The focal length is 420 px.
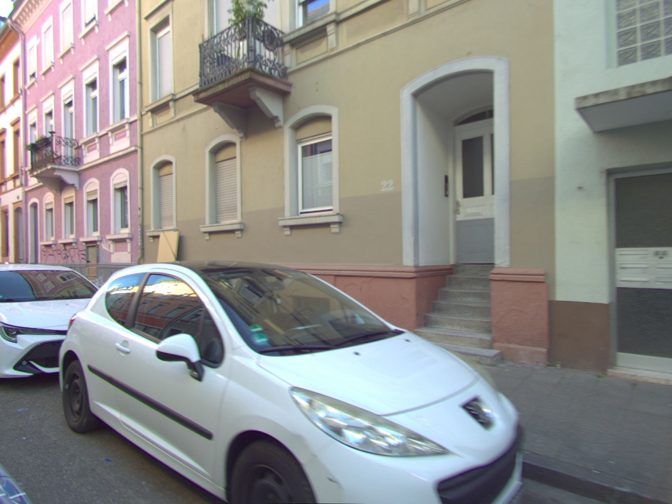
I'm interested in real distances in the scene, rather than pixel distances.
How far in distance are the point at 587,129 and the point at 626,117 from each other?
0.35m

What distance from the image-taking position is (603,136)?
4.69m

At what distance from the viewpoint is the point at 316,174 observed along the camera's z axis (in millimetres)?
7616

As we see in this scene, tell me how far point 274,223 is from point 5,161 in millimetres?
20156

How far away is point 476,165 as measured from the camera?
7970 millimetres

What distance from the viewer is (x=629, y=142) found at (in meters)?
4.57

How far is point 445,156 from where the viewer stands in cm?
690

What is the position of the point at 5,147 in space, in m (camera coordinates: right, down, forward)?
(-16.51, -5.05, 20.10)

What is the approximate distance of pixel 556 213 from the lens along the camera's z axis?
195 inches

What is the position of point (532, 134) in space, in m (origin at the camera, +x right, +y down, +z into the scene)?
(2.36, -1.38, 5.16)

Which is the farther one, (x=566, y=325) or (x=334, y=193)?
(x=334, y=193)

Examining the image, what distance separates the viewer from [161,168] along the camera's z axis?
35.5 feet

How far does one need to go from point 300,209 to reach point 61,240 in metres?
12.1

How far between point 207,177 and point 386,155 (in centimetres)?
469

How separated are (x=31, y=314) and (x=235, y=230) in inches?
163

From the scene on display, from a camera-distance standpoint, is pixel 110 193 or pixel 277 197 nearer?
pixel 277 197

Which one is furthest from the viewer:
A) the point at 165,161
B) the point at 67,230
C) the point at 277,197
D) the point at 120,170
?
the point at 67,230

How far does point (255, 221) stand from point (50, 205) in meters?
12.5

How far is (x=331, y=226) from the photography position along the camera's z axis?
23.3 ft

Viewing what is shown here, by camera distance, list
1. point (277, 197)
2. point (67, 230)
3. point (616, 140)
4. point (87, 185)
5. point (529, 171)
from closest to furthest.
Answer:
1. point (616, 140)
2. point (529, 171)
3. point (277, 197)
4. point (87, 185)
5. point (67, 230)

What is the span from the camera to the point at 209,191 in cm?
928

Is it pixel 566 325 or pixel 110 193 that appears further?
pixel 110 193

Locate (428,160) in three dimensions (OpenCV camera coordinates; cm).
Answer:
(138, -135, 641)
